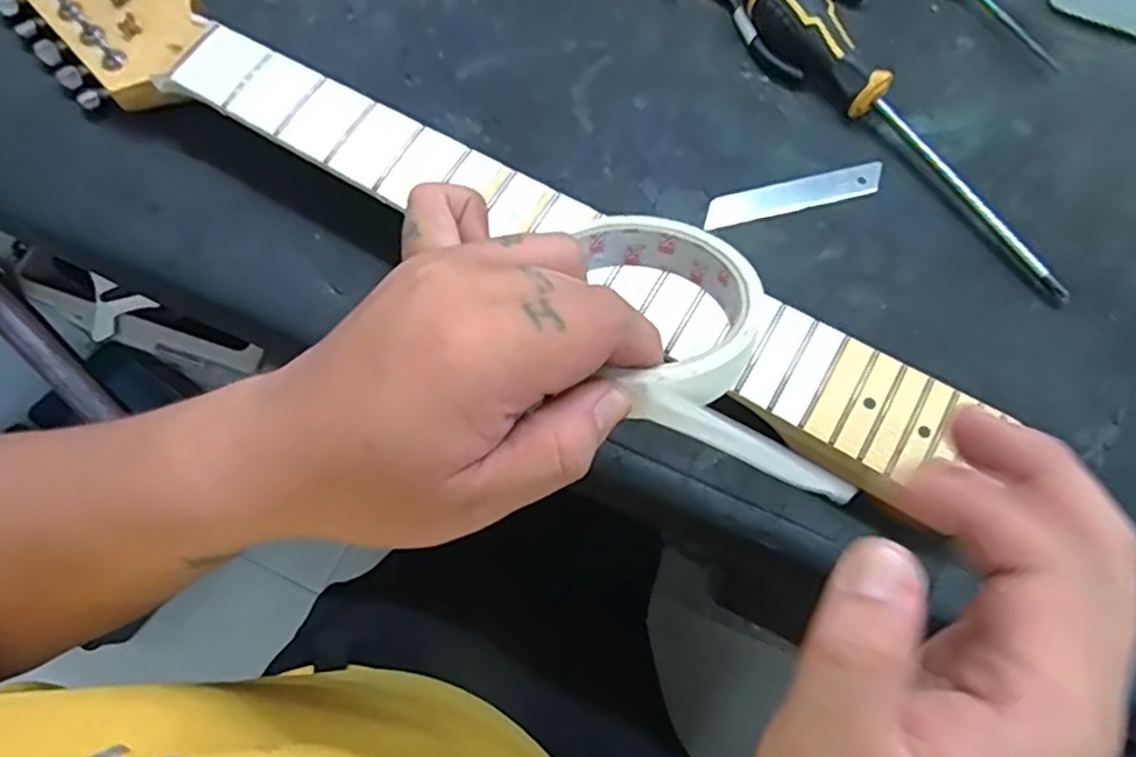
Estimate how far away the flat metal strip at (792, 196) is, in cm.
37.2
